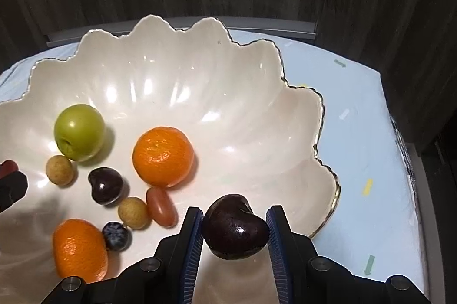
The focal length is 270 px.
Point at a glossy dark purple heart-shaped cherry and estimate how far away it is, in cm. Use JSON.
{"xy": [233, 234], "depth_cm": 10.4}
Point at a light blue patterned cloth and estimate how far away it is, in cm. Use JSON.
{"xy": [371, 234], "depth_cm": 17.6}
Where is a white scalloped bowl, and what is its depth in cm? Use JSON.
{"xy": [253, 128], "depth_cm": 21.0}
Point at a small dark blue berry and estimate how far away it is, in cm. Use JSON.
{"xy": [117, 236], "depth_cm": 16.9}
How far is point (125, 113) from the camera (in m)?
0.24
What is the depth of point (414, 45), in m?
0.42
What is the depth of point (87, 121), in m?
0.19
